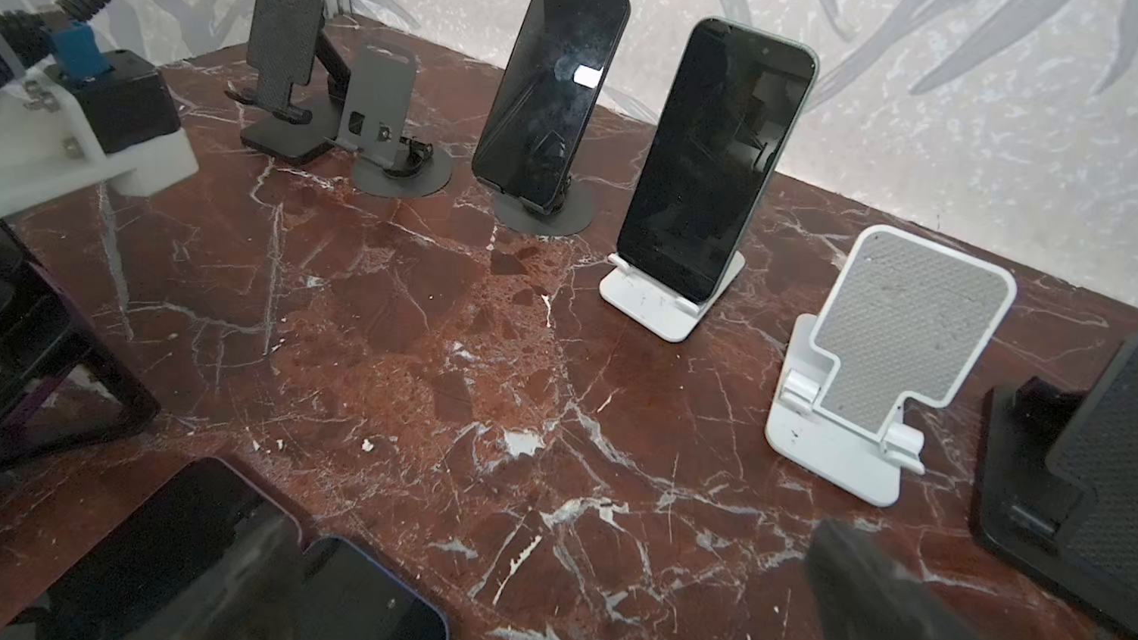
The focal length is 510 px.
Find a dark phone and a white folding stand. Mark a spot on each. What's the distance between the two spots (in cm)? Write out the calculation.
Dark phone: pixel (746, 76), depth ≈ 27.5 cm
White folding stand: pixel (918, 304), depth ≈ 24.4 cm
Difference in the image plane ≈ 13.1 cm
Depth difference = 27.5 - 24.4 = 3.1 cm
Distance = √(difference in the image plane² + depth difference²) = √(13.1² + 3.1²) = 13.5 cm
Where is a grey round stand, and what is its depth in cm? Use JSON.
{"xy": [569, 221], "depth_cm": 40.9}
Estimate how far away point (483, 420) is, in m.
0.275
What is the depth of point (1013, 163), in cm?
43.2
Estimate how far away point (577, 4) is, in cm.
35.1
